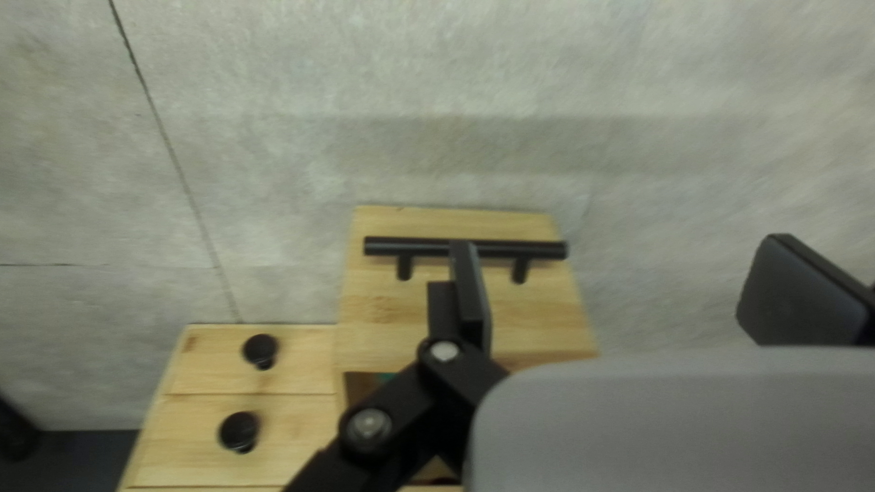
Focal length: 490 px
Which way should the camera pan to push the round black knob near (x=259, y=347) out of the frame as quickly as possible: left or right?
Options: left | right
right

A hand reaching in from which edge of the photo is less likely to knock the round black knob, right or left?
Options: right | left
right

